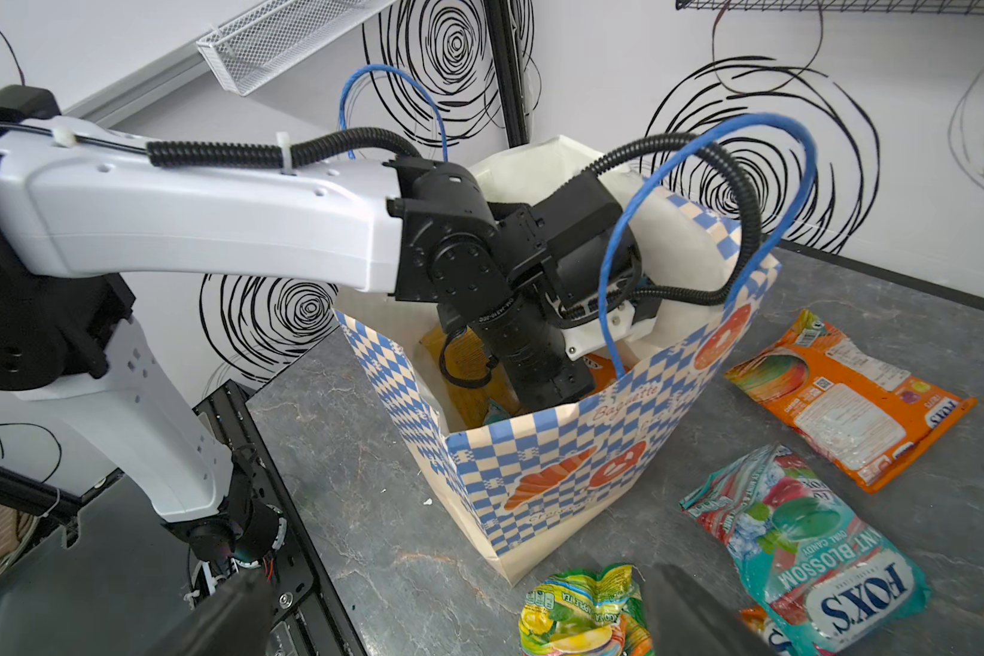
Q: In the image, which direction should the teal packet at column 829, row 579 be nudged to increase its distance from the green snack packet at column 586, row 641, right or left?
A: right
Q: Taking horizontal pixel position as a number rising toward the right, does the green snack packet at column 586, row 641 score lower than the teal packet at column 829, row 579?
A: yes
